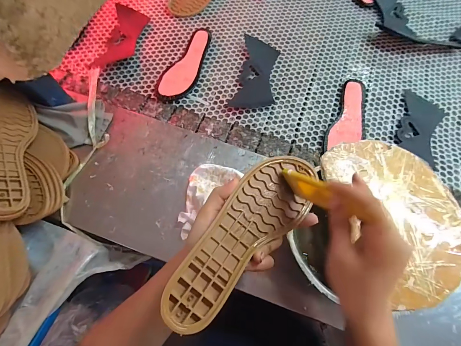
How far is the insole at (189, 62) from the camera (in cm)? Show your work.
Opposite edges: (209, 32), (161, 96)
Physical span ~ 18.6 cm
Span in the image = sqrt((209 - 161)**2 + (96 - 32)**2) = 80 px
Focal length ~ 250 px
Depth = focal length * physical span / span in the image = 250 * 18.6 / 80 = 58.1 cm
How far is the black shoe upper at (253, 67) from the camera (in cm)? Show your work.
Opposite edges: (257, 37), (239, 108)
Physical span ~ 17.1 cm
Span in the image = sqrt((257 - 239)**2 + (108 - 37)**2) = 73 px
Depth = focal length * physical span / span in the image = 250 * 17.1 / 73 = 58.6 cm
